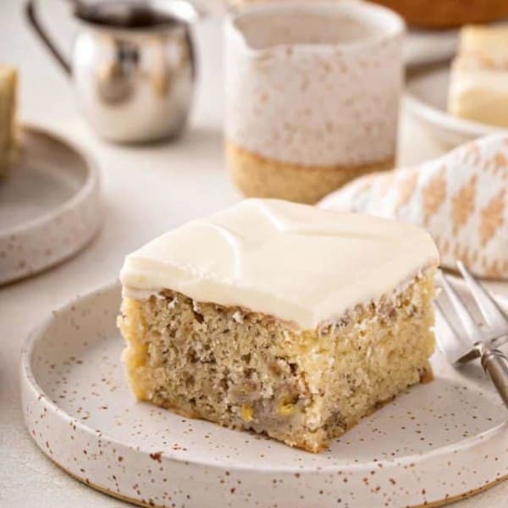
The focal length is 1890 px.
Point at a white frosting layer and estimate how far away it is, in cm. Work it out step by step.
Location: (283, 260)
Edges: (125, 262), (435, 257)
Apparent size = √((435 - 125)² + (262 - 257)²) = 310 px
Physical size ≈ 9.1 cm
Distance from the camera = focal length × physical size / apparent size = 1890 × 9.1 / 310 = 55.5 cm
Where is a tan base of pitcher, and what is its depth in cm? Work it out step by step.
Location: (290, 175)
Edges: (231, 173), (390, 168)
Apparent size = √((390 - 231)² + (173 - 168)²) = 159 px
Physical size ≈ 5.9 cm
Distance from the camera = focal length × physical size / apparent size = 1890 × 5.9 / 159 = 70.1 cm
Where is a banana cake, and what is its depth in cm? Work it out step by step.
Location: (278, 318)
Edges: (121, 328), (431, 308)
Apparent size = √((431 - 121)² + (328 - 308)²) = 311 px
Physical size ≈ 9.1 cm
Distance from the camera = focal length × physical size / apparent size = 1890 × 9.1 / 311 = 55.3 cm
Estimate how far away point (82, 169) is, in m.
0.725
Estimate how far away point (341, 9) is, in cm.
71.7
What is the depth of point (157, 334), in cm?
56.2
